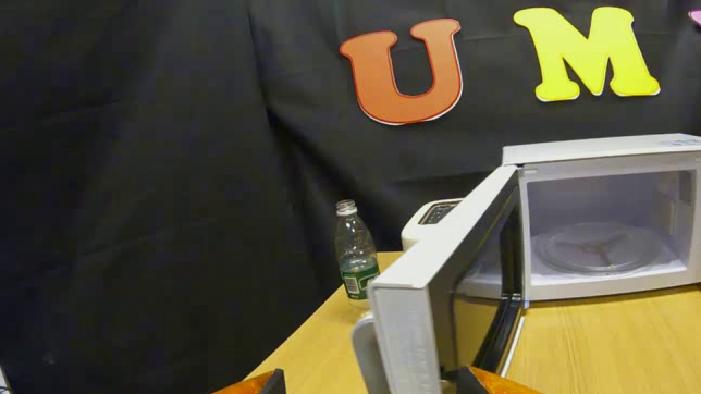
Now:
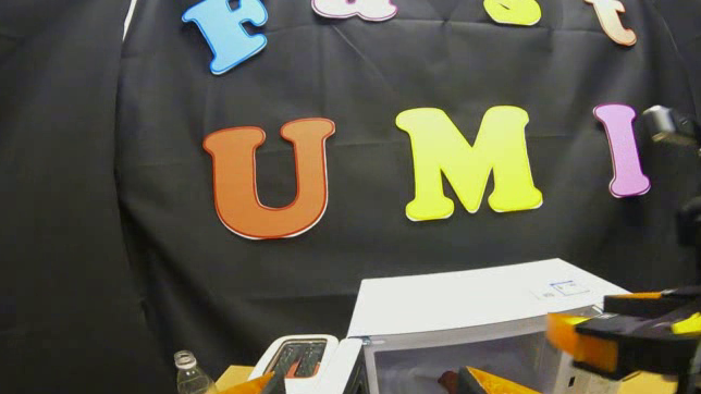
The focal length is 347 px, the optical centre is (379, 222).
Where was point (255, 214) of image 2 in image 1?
[396, 103]
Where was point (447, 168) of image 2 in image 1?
[568, 56]
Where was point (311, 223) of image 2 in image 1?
[450, 105]
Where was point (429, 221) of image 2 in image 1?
[558, 102]
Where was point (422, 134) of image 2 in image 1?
[540, 28]
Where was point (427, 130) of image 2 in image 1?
[544, 25]
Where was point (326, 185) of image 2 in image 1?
[459, 72]
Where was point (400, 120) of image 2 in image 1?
[517, 17]
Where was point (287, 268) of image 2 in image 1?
[431, 152]
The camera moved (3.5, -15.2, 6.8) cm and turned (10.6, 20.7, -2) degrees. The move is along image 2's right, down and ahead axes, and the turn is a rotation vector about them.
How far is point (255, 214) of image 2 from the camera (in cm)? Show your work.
Same point in image 1: (396, 103)
Lens distortion: too large to triangulate
Estimated depth: about 72.8 cm
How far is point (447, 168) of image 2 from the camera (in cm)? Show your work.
Same point in image 1: (568, 56)
Lens distortion: too large to triangulate
Estimated depth: about 77.3 cm
